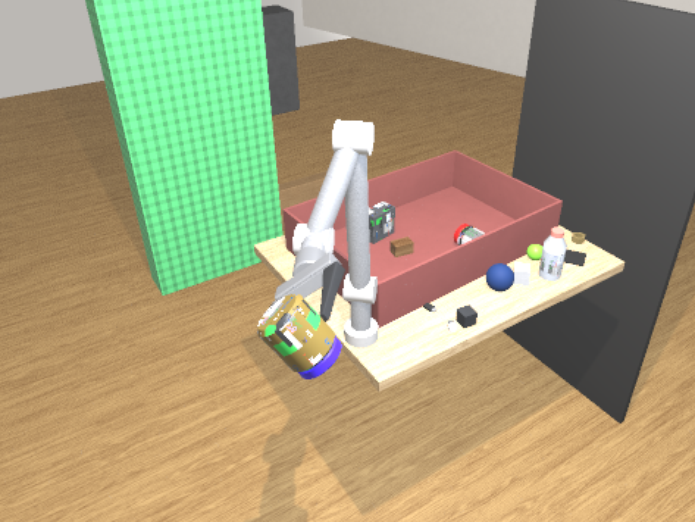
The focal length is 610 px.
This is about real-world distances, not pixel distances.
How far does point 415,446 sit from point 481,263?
2.595 feet

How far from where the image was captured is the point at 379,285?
4.200 feet

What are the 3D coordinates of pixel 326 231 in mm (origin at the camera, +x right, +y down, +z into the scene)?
(-34, -50, 1040)

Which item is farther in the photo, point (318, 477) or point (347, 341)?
point (318, 477)

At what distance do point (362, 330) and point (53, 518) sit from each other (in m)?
1.19

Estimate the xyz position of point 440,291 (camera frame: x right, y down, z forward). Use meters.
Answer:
(0.217, 0.072, 1.417)

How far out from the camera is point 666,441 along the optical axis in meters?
1.96

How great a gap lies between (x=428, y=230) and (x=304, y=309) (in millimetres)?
950

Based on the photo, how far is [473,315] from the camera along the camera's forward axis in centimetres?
132.7

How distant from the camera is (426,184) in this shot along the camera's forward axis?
1810 mm

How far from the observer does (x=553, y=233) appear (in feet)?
4.65

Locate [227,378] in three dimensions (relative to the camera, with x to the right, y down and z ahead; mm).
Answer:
(-438, 429, 2252)

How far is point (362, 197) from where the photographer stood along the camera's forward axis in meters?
1.08

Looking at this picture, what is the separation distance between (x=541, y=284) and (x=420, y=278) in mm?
325

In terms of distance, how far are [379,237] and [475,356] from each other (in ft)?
2.96

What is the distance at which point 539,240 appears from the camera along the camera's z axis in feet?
5.16

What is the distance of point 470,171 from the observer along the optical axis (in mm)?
1789

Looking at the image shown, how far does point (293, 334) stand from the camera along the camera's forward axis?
76.3cm

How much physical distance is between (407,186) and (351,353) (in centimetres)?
65.4
